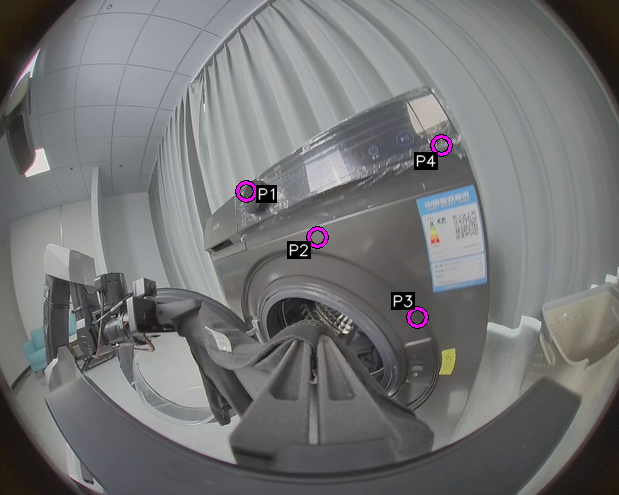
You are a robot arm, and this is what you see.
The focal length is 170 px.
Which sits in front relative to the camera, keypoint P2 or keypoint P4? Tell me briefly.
Keypoint P4 is closer.

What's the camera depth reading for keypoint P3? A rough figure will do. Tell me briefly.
It's about 19 centimetres away.

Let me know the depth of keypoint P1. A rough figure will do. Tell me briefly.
29 centimetres from the camera.

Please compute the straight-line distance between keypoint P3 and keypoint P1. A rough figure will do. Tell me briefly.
I get 34 centimetres.

